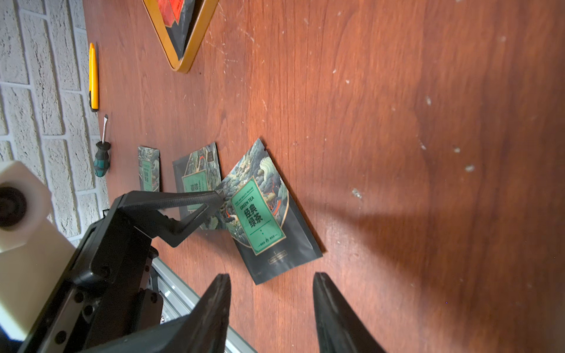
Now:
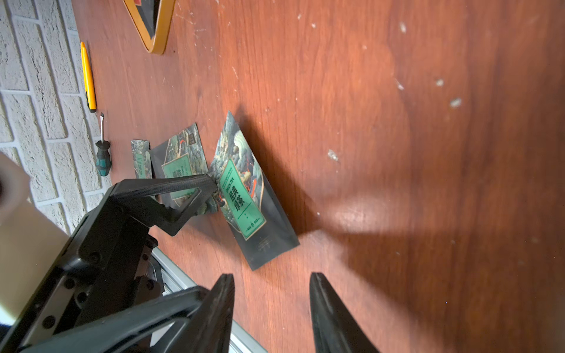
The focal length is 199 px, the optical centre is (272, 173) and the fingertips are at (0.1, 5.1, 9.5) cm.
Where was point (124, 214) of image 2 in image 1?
[131, 225]
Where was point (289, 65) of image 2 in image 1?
[321, 109]
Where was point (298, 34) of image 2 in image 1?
[332, 86]
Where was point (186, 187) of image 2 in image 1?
[194, 202]
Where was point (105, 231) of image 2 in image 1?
[114, 245]
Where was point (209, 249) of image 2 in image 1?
[218, 261]
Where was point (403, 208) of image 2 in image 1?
[419, 248]
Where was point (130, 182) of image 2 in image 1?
[139, 194]
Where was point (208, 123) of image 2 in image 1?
[230, 144]
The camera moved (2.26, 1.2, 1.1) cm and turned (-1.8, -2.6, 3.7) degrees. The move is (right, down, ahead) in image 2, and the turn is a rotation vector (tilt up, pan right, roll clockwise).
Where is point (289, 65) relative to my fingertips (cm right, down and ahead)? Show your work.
Match in image 1: (321, 109)
Lens distortion: small
Corrected for the turn = (321, 109) rotated by (1.8, 2.6, -3.7) degrees = (327, 98)
Parallax in x = 327 − 289 = 38 px
Pixels from centre = 327 − 272 = 55 px
Depth = (focal length × move right − pixels from centre × move ahead) / parallax = (199 × 2.26 − 55 × 1.1) / 38 = (449.74 − 60.5) / 38 = 389.24 / 38 = 10.2 cm
Right of the camera ≈ 0.9 cm
Down from the camera ≈ -5.1 cm
From the fingertips = (right, down, depth) − fingertips = (0.9, -5.1, 10.2) − (0.1, 5.1, 9.5) = (0.8, -10.2, 0.7) cm
Would closing now pinch that exact spot? no
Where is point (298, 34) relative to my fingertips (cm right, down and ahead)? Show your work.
Match in image 1: (332, 86)
Lens distortion: small
Corrected for the turn = (332, 86) rotated by (1.8, 2.6, -3.7) degrees = (337, 73)
Parallax in x = 337 − 298 = 39 px
Pixels from centre = 337 − 272 = 65 px
Depth = (focal length × move right − pixels from centre × move ahead) / parallax = (199 × 2.26 − 65 × 1.1) / 39 = (449.74 − 71.5) / 39 = 378.24 / 39 = 9.7 cm
Right of the camera ≈ 1.3 cm
Down from the camera ≈ -6.3 cm
From the fingertips = (right, down, depth) − fingertips = (1.3, -6.3, 9.7) − (0.1, 5.1, 9.5) = (1.2, -11.4, 0.2) cm
Would closing now pinch that exact spot? no
